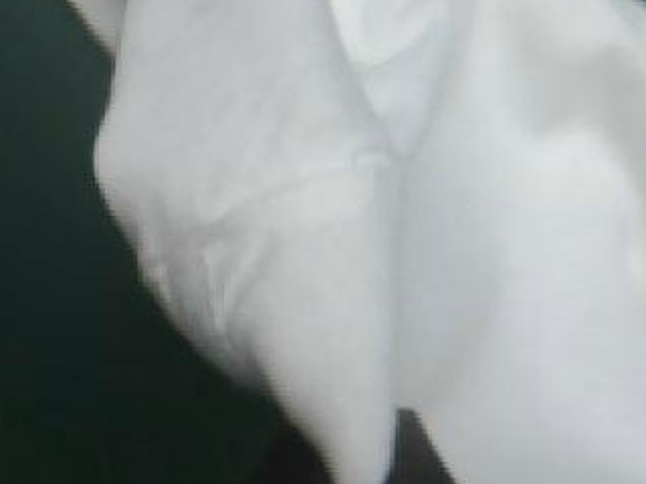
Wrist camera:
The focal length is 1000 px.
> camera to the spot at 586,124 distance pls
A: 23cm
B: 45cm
A: 23cm
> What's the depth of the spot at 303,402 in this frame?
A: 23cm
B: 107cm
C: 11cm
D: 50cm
C: 11cm
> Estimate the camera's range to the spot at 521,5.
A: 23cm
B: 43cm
A: 23cm
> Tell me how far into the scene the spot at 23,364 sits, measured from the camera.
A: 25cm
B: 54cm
A: 25cm
